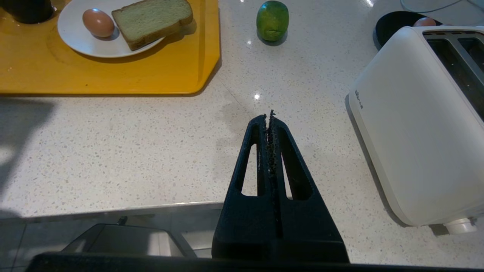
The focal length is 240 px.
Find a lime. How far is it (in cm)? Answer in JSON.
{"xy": [272, 20], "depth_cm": 44.1}
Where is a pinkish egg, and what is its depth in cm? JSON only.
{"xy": [98, 22], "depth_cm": 40.9}
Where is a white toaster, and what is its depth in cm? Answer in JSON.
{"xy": [419, 124], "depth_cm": 27.5}
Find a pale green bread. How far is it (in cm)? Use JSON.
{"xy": [153, 20], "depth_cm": 43.0}
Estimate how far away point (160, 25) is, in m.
0.423
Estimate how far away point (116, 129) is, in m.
0.360
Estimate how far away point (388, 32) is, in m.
0.523
